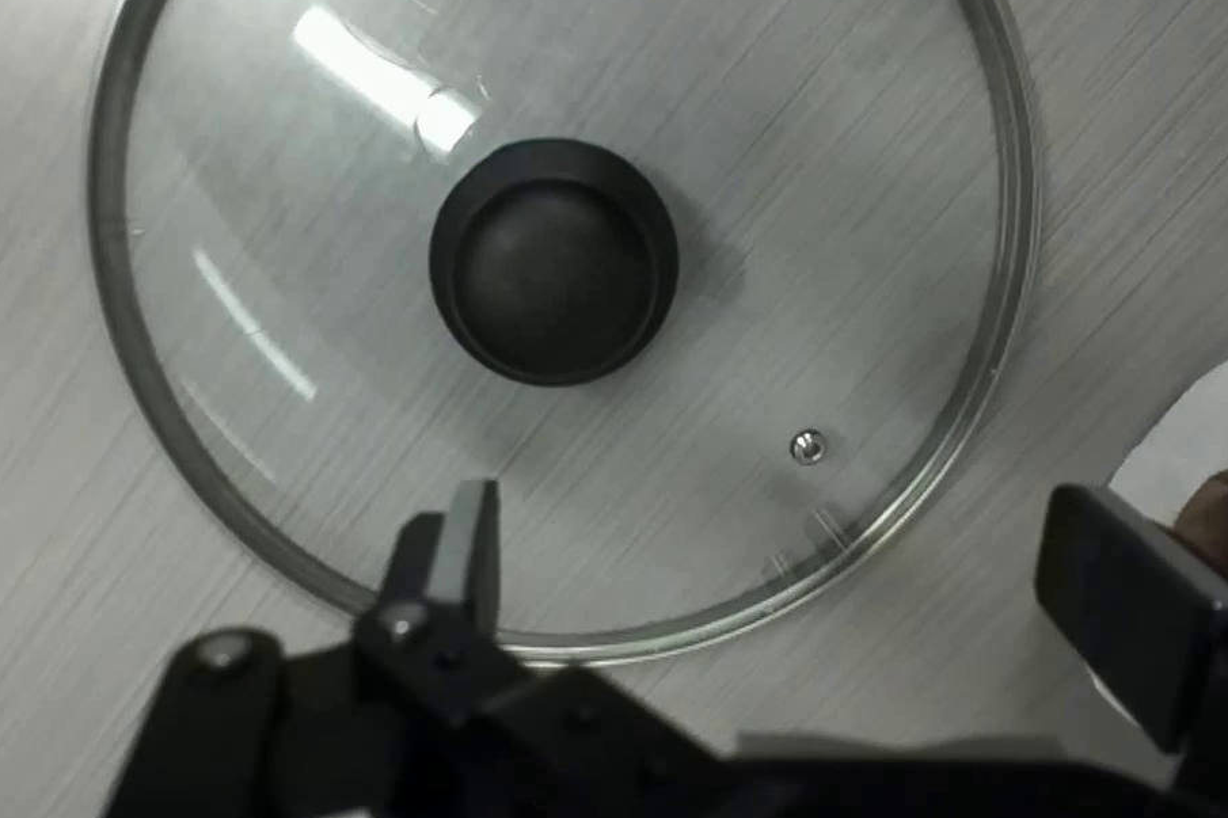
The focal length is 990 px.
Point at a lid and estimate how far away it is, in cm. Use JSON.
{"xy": [563, 182], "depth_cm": 21.6}
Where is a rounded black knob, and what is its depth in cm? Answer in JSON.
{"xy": [552, 250], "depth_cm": 21.7}
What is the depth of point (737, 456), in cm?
28.8
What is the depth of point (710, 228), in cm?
26.7
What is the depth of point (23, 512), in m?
0.290
